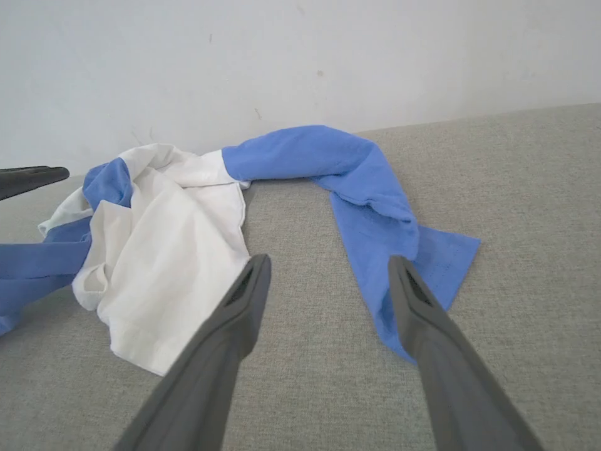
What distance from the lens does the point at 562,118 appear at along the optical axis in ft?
1.069

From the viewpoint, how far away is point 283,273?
9.69 inches

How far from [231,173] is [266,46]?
252 millimetres

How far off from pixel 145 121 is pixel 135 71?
96 millimetres

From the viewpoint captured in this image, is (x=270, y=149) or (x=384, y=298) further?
(x=270, y=149)

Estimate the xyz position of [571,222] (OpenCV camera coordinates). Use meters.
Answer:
(0.204, -0.002, 0.211)

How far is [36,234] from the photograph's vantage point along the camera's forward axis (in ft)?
1.347

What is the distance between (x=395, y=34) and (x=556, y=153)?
11.07 inches

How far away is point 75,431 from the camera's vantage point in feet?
0.683

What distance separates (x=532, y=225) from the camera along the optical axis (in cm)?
21.9

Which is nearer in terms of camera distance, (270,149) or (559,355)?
(559,355)

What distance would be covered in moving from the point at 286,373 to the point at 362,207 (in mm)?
146

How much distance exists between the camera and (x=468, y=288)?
197 millimetres

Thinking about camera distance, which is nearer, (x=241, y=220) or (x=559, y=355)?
(x=559, y=355)

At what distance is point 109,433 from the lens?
0.201 metres

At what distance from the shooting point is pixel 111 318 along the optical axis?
0.750ft

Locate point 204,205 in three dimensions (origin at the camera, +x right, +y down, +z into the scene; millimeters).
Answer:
(-102, -21, 342)
